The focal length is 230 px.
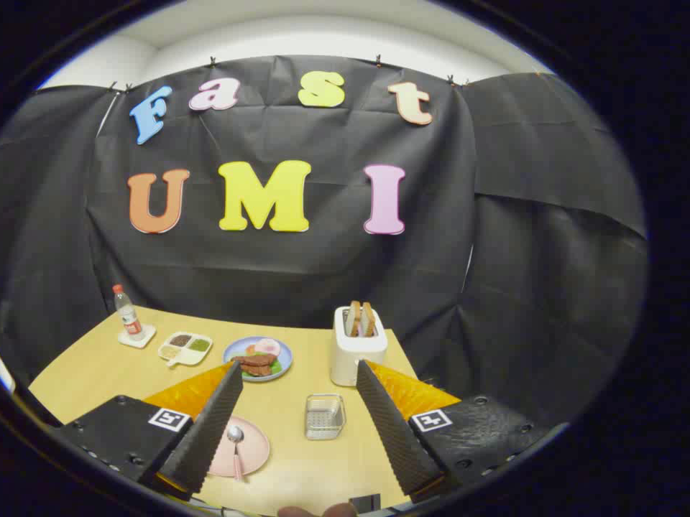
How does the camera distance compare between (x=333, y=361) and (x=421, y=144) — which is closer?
(x=333, y=361)

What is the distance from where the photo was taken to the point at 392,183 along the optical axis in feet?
2.785

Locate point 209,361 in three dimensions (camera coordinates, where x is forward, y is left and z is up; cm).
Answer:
(51.5, 37.4, -34.3)

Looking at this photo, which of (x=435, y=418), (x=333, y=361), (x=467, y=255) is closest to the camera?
(x=435, y=418)

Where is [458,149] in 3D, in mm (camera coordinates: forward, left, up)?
(833, -535, 551)

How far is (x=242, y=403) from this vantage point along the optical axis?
395 mm

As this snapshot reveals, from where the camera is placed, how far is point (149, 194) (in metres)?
0.683

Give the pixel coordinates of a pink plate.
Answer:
[253,454]

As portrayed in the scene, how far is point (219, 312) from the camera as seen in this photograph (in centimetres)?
85.2

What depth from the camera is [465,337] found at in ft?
2.980

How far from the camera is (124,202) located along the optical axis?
2.131ft

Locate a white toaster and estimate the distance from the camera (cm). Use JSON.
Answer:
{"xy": [356, 349], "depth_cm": 47.8}

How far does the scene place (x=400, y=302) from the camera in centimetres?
97.5

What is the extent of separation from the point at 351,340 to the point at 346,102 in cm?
99.1

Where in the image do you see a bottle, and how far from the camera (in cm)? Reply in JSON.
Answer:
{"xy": [129, 314], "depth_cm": 44.8}

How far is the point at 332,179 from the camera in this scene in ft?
2.690

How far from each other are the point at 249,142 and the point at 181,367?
3.022 ft

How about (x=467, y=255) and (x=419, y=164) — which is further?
(x=467, y=255)

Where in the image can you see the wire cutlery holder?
[324,416]

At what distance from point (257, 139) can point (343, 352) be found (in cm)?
87.4

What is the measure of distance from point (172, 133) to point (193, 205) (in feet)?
1.403

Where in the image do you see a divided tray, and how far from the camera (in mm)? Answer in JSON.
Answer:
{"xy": [186, 347], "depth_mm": 524}
